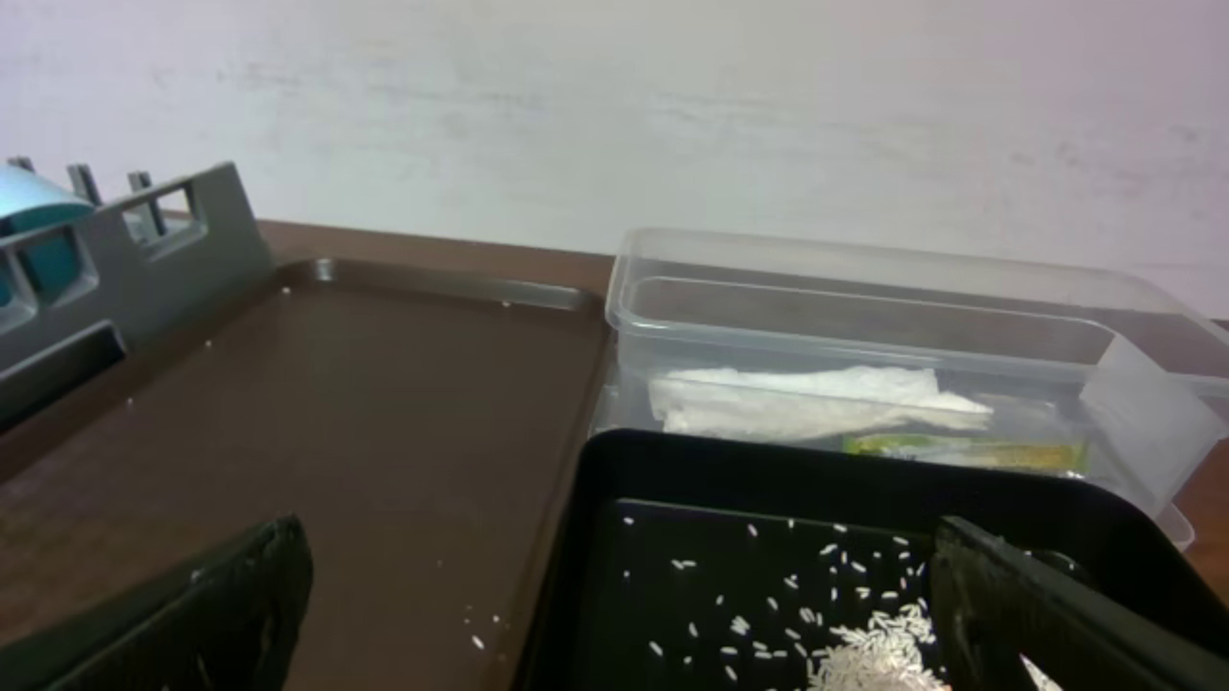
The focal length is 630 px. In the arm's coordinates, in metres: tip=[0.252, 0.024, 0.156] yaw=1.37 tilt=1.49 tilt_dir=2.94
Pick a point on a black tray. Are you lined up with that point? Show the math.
Black tray: pixel (634, 478)
Going straight down, the gripper lands: below the picture
Offset right in the picture ≈ 0.016 m
Offset up in the picture ≈ 0.187 m
Picture right, in the arm's axes = (cos(yaw), sin(yaw)) = (cos(1.37), sin(1.37)) = (0.199, 0.980)
Picture up, in the arm's axes = (-sin(yaw), cos(yaw)) = (-0.980, 0.199)
Move = offset right × picture right + offset up × picture up = 0.016 × (0.199, 0.980) + 0.187 × (-0.980, 0.199) = (-0.180, 0.053) m
New position = tip + move = (0.252, 0.024) + (-0.180, 0.053) = (0.072, 0.077) m
Length of the move = √((-0.180)² + 0.053²) = 0.188 m
Lined up (within 0.02 m)? 0.188 ≥ 0.02, so no
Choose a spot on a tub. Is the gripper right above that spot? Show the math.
Tub: pixel (903, 306)
Going straight down, the gripper lands: below the picture
Offset right in the picture ≈ 0.200 m
Offset up in the picture ≈ 0.315 m
Picture right, in the arm's axes = (cos(yaw), sin(yaw)) = (cos(1.37), sin(1.37)) = (0.199, 0.980)
Picture up, in the arm's axes = (-sin(yaw), cos(yaw)) = (-0.980, 0.199)
Move = offset right × picture right + offset up × picture up = 0.200 × (0.199, 0.980) + 0.315 × (-0.980, 0.199) = (-0.269, 0.259) m
New position = tip + move = (0.252, 0.024) + (-0.269, 0.259) = (-0.017, 0.283) m
Length of the move = √((-0.269)² + 0.259²) = 0.373 m
Lined up (within 0.02 m)? 0.373 ≥ 0.02, so no
